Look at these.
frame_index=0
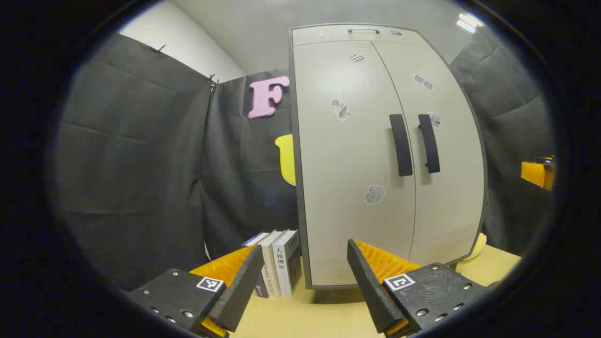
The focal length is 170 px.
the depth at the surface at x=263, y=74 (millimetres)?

939 mm

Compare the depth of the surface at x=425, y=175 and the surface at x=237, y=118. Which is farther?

The surface at x=237, y=118

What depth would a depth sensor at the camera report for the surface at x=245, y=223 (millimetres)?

890 mm

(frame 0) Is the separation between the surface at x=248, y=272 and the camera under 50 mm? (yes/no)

No

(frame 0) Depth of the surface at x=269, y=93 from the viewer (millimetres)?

919 mm

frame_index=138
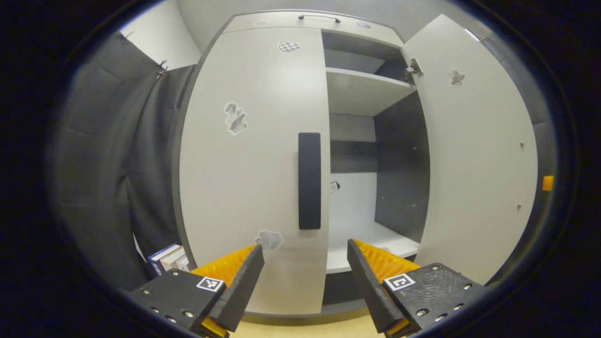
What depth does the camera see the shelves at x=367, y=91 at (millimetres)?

352 mm

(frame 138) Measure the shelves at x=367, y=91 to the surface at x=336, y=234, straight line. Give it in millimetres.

465 mm

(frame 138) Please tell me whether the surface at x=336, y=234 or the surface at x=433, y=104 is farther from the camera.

The surface at x=336, y=234

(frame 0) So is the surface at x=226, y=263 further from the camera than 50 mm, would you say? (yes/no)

Yes

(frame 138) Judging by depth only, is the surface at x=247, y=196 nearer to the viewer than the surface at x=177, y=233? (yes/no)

Yes

